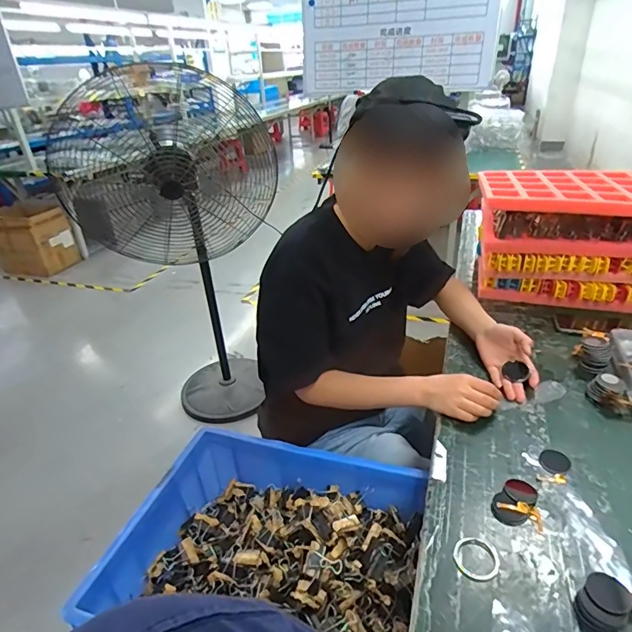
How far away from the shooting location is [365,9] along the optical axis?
197.6cm

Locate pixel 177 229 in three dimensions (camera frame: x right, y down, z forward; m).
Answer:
(-0.496, -0.310, 1.556)

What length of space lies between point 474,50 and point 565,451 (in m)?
1.926

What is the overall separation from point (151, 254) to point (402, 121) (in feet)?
3.944

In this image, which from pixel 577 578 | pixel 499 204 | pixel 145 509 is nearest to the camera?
pixel 577 578

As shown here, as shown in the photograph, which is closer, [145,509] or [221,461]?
[145,509]

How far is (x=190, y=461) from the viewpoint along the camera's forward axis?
2.570ft

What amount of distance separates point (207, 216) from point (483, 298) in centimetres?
102.0

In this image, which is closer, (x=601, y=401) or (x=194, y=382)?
(x=601, y=401)

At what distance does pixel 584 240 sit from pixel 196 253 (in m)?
1.332

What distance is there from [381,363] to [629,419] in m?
0.452

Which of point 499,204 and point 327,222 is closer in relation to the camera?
point 327,222

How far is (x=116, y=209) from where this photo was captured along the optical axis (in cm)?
141.1

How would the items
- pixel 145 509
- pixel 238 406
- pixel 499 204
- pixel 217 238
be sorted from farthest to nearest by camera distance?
pixel 238 406 → pixel 217 238 → pixel 499 204 → pixel 145 509

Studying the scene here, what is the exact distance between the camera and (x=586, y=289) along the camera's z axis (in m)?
0.967

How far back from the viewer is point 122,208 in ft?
4.602

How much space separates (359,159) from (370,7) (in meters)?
1.731

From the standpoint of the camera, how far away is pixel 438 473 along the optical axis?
24.39 inches

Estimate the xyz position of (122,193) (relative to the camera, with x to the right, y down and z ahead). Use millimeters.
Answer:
(-590, -376, 1332)

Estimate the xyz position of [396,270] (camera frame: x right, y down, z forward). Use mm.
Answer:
(172, -97, 935)

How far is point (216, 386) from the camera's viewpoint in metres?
2.039

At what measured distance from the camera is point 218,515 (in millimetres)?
756

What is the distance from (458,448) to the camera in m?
0.660
